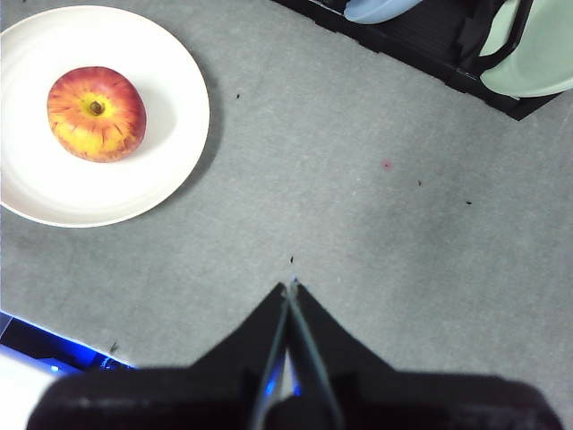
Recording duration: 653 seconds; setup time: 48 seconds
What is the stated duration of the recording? 653 seconds
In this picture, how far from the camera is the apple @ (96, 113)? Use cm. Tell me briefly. The apple @ (96, 113) lies at roughly 31.5 cm from the camera.
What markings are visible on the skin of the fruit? The skin has red streaks and patches over a yellow background.
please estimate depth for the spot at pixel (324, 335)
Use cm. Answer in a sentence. Measured from the camera, the spot at pixel (324, 335) is 9.4 cm away.
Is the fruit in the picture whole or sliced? The fruit is whole.
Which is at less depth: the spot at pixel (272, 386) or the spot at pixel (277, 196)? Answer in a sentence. Between the spot at pixel (272, 386) and the spot at pixel (277, 196), the one more in the foreground is the spot at pixel (272, 386).
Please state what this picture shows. The picture shows an apple on a white plate on a grey surface, with part of a black rack holding pale blue and pale green dishware at the top right and dark gripper fingers at the bottom.
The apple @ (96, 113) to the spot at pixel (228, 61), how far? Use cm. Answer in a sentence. The distance separating the apple @ (96, 113) and the spot at pixel (228, 61) is roughly 14.1 cm.
